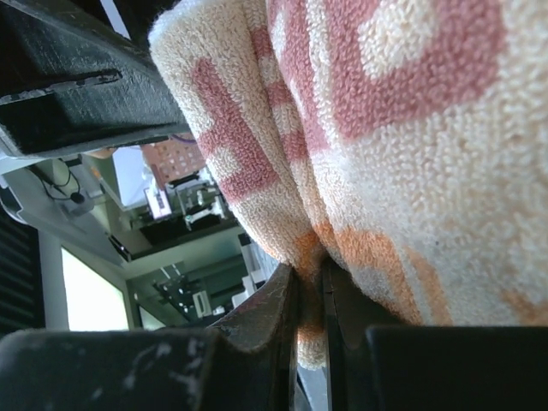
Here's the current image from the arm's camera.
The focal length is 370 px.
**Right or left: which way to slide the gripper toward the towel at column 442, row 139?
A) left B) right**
B) right

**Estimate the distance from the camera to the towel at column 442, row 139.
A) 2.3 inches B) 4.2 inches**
A) 2.3 inches

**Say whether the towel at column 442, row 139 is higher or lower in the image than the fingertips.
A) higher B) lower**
A) higher

